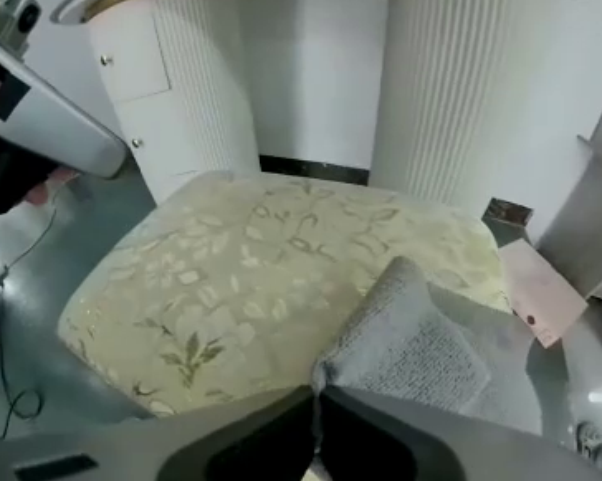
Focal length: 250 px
<question>For this image, determine the depth of the surface at (220, 75). Tell me briefly.</question>
<answer>0.586 metres or so.</answer>
<question>How far is the surface at (470, 276) from me, looking through this camera? Tell me briefly.</question>
<answer>It's 0.152 metres away.</answer>
<question>Tell me the distance from the camera to the surface at (366, 273). Tell me briefly.</question>
<answer>The surface at (366, 273) sits about 0.158 metres away.</answer>
